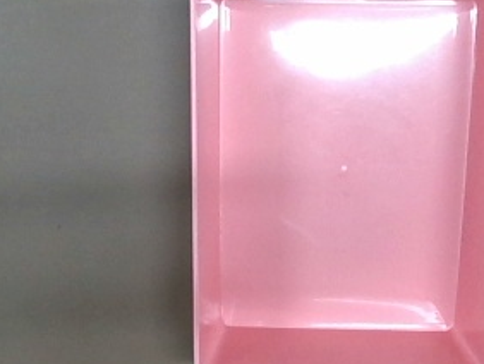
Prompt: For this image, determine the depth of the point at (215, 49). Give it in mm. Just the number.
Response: 565

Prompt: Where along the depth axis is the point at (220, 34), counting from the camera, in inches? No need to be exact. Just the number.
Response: 23

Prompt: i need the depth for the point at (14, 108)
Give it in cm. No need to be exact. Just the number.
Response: 61

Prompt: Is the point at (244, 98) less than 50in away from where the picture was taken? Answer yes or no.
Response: yes

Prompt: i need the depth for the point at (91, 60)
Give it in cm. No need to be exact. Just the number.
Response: 60

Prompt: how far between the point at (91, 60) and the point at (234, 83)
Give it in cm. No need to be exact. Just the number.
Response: 13

